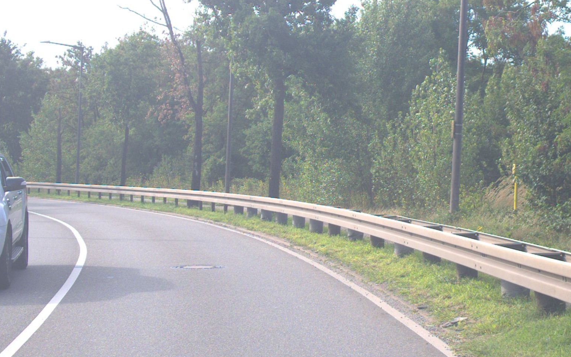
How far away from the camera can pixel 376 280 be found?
16476 mm

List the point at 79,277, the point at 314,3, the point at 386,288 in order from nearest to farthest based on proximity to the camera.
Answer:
the point at 386,288
the point at 79,277
the point at 314,3

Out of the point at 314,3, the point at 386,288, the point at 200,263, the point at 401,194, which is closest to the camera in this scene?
the point at 386,288

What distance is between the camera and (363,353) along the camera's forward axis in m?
10.4

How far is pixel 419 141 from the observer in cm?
4072

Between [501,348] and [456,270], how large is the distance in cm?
573

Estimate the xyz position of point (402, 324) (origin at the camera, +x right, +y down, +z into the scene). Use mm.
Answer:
(1122, 1382, 12192)

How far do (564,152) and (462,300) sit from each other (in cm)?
1162

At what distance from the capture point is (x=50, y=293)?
1565 cm

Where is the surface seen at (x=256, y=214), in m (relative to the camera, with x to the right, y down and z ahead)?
(-0.77, 0.97, 34.36)

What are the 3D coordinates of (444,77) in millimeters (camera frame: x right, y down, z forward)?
(4907, -3091, 39413)

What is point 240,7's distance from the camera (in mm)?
33442

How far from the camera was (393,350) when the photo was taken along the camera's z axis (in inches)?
416

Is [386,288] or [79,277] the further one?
[79,277]

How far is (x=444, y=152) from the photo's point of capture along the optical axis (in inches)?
1558

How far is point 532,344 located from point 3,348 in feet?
14.8

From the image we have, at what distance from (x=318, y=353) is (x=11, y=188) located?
24.9 feet

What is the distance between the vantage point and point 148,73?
190ft

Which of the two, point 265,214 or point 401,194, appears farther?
point 401,194

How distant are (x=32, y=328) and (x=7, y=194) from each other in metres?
4.38

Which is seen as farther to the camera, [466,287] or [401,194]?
[401,194]

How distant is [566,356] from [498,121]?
4015 cm

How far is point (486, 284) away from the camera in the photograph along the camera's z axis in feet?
45.8
